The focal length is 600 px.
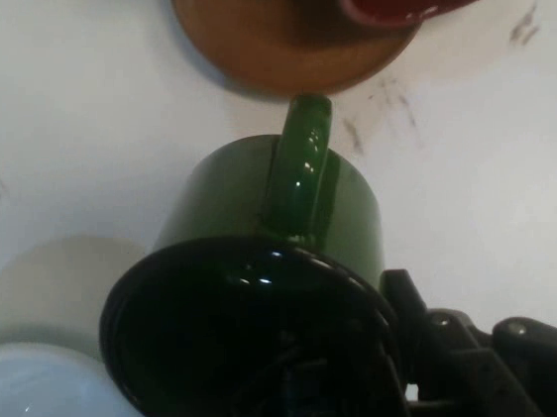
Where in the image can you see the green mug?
[281, 207]

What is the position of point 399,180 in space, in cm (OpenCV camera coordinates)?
(6.5, -1.5, 32.2)

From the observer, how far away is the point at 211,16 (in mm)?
320

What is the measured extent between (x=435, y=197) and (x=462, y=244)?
2.8 cm

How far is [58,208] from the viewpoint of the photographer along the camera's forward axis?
1.098ft

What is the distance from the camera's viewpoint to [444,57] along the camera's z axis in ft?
1.049

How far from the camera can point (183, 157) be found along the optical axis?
331mm

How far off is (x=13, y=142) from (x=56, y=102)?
3.3 cm

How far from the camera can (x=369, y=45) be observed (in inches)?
12.25

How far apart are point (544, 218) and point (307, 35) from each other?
0.513ft

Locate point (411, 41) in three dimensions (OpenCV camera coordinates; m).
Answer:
(0.071, -0.089, 0.321)

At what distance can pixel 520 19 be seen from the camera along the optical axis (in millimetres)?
317

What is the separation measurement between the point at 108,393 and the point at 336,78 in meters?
0.202

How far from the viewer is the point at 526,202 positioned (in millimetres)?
317

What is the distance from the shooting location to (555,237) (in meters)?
0.315
